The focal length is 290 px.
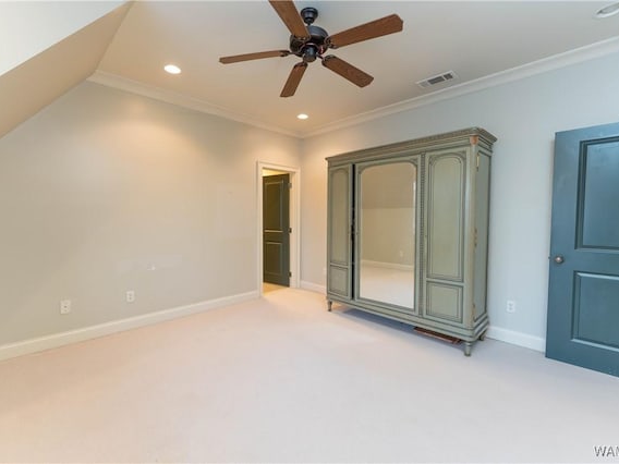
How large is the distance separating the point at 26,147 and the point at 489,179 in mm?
4407

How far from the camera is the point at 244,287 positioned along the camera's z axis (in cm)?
425

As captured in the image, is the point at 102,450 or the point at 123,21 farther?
the point at 123,21

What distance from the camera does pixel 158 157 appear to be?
10.9 feet

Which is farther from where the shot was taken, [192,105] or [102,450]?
[192,105]

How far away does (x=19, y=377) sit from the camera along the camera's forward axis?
2.17 metres

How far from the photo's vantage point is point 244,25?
2.15m

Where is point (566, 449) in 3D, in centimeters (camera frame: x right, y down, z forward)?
(139, 118, 167)

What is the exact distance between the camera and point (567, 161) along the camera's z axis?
2601mm

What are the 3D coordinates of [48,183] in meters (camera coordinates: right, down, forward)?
(-2.43, -0.45, 2.62)

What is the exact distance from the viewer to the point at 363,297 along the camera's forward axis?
140 inches

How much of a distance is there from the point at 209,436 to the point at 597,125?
12.1 feet

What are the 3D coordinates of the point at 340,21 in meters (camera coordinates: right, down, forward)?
(0.22, -1.53, 2.15)

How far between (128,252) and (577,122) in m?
4.50

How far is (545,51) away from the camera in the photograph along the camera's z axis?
8.58 feet

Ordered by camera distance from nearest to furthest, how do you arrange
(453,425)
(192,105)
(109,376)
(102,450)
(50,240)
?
(102,450) < (453,425) < (109,376) < (50,240) < (192,105)

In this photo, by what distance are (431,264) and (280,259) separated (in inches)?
112

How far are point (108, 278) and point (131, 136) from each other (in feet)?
5.05

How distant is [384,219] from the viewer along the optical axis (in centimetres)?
342

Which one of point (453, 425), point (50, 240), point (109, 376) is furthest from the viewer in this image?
point (50, 240)

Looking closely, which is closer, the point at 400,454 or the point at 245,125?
the point at 400,454

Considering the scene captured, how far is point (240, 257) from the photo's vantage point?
4.18 m

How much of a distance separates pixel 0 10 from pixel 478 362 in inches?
160
